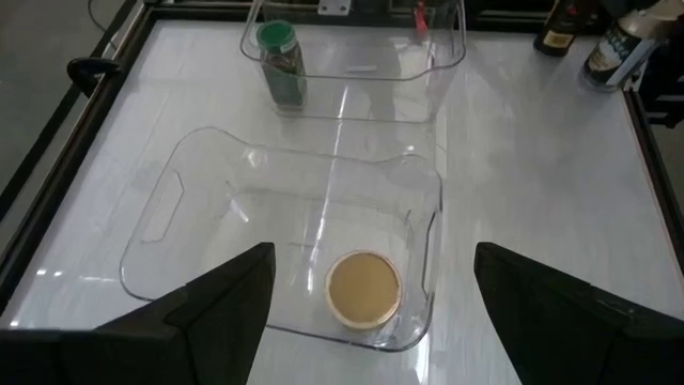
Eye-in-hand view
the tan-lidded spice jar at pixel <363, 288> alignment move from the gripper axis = 4 mm to the right; 98 mm down
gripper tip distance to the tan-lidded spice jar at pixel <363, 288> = 158 mm
